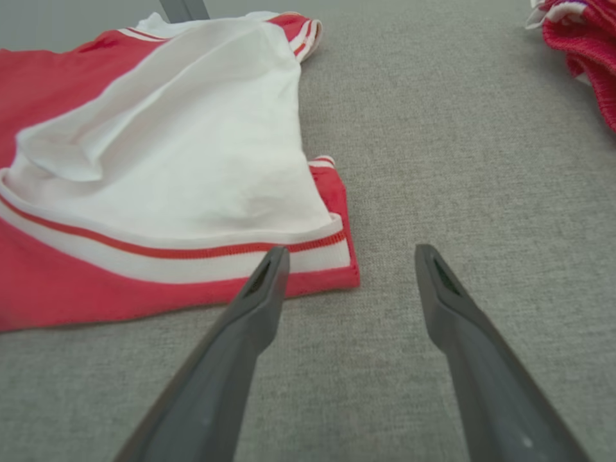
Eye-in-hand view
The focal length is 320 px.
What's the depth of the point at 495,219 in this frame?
12.6 centimetres
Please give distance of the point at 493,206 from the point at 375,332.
7.5 centimetres
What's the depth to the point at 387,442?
9.6 centimetres
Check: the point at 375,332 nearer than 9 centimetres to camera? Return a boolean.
false
